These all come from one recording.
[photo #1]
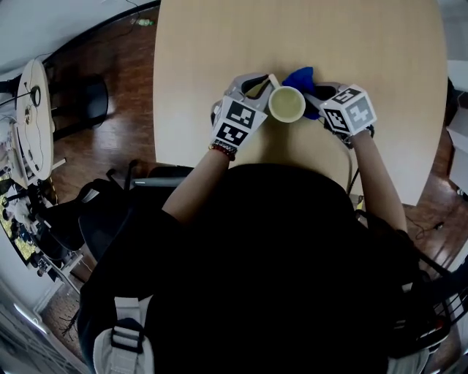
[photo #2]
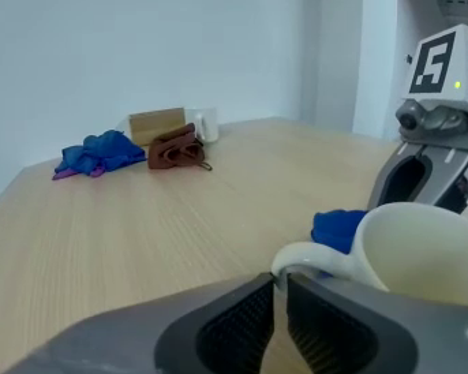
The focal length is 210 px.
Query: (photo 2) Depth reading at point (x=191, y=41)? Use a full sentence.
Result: From where the picture was taken, point (x=191, y=41) is about 24.5 in away.
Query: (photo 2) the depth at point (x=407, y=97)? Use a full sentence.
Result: The z-distance from the camera to point (x=407, y=97) is 5.3 in.
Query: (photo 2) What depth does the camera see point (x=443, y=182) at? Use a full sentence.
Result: The photo places point (x=443, y=182) at a depth of 3.9 in.
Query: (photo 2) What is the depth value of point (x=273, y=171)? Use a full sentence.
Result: Seen from the camera, point (x=273, y=171) lies at a depth of 14.8 in.
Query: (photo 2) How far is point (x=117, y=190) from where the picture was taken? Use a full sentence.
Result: Along the camera's viewing axis, point (x=117, y=190) is 13.9 in out.
